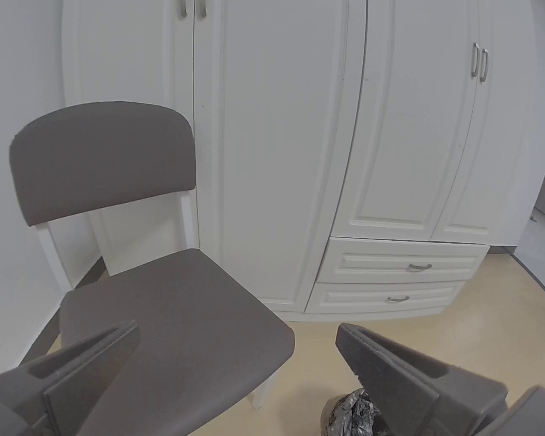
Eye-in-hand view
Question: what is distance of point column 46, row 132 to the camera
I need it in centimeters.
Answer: It's about 23.4 centimeters away.

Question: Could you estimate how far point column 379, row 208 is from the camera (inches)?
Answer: 25.0 inches.

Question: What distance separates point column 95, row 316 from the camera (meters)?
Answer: Around 0.306 meters.

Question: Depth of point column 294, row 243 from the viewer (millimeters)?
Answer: That's 673 millimeters.

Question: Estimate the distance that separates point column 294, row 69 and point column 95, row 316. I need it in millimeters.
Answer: Around 674 millimeters.

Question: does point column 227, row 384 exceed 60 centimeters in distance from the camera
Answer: no

